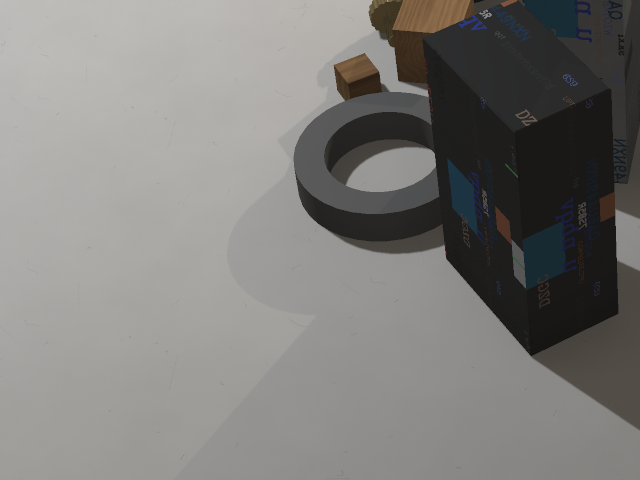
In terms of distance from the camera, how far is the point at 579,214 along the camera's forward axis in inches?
48.72

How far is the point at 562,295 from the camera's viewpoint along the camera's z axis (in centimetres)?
127.4

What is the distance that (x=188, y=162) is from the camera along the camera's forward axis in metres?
1.453

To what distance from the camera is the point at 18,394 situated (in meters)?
1.321

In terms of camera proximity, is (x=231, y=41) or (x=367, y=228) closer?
(x=367, y=228)

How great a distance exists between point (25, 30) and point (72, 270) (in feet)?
0.837

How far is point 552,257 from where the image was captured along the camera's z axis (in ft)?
4.097

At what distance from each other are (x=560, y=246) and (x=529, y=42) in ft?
0.386

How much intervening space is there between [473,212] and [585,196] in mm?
78

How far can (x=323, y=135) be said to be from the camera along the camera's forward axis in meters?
1.420

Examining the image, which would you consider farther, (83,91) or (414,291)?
(83,91)

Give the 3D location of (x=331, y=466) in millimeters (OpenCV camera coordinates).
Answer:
(7, 129, 1253)

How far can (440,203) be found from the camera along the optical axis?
1.327 m

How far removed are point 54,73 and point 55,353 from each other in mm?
270

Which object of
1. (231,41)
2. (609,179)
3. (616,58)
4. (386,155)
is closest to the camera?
(609,179)

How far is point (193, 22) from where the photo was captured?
1.559 metres

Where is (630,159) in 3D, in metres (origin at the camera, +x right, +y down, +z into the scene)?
(0.197, -0.051, 1.393)
